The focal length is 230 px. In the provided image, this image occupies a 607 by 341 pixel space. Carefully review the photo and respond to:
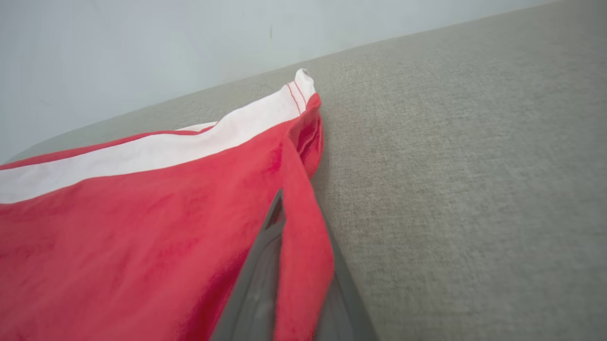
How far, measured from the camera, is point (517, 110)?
0.405 ft

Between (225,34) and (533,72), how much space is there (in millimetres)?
431

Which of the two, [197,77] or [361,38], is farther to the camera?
[197,77]

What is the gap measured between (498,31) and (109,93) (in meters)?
0.676

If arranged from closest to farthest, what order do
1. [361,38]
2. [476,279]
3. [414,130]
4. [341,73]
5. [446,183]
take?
[476,279]
[446,183]
[414,130]
[341,73]
[361,38]

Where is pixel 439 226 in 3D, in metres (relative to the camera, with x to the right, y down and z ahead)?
(0.056, 0.016, 0.097)

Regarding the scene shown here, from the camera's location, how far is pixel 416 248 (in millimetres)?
95

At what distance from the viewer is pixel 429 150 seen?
0.122 metres

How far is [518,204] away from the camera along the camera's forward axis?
9.4cm

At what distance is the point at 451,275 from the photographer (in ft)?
0.281

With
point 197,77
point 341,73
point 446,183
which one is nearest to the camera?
point 446,183

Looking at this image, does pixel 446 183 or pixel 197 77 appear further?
pixel 197 77

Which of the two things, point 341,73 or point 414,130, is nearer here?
point 414,130

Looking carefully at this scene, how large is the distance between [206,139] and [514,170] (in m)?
0.184

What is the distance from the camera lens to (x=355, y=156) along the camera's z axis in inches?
5.30

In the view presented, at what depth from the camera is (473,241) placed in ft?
0.296

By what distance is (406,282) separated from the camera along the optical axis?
0.290 ft

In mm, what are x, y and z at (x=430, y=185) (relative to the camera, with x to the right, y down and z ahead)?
(59, -2, 110)

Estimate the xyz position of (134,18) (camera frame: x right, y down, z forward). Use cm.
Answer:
(-29.9, -29.8, 38.7)

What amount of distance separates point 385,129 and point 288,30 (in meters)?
0.345

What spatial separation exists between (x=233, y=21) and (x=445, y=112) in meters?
0.397

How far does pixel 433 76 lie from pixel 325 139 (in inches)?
3.70

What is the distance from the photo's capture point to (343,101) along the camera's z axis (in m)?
0.176
